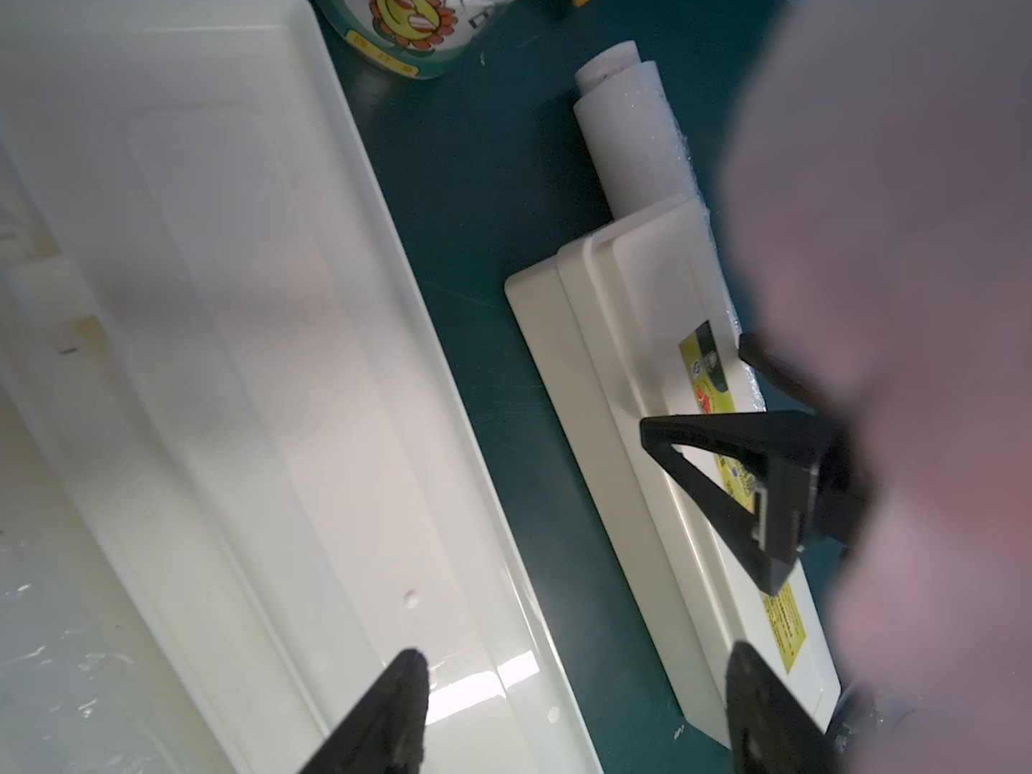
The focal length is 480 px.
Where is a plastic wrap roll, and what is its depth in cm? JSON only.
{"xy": [630, 131], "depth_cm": 27.1}
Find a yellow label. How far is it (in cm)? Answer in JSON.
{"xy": [358, 41], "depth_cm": 21.4}
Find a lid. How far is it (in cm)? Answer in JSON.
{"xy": [148, 217], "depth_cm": 14.6}
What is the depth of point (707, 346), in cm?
24.4
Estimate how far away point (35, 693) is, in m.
0.155
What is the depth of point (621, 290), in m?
0.209
